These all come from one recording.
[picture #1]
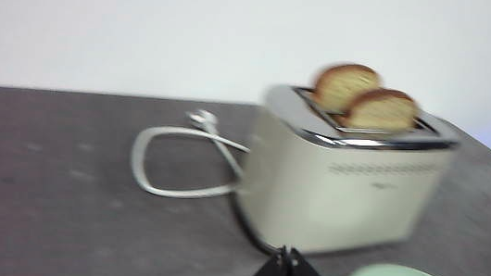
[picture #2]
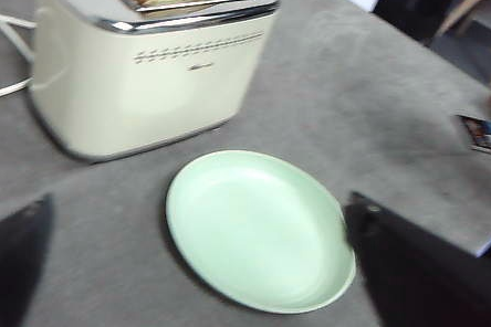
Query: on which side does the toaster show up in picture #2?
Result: left
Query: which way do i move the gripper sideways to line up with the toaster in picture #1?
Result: right
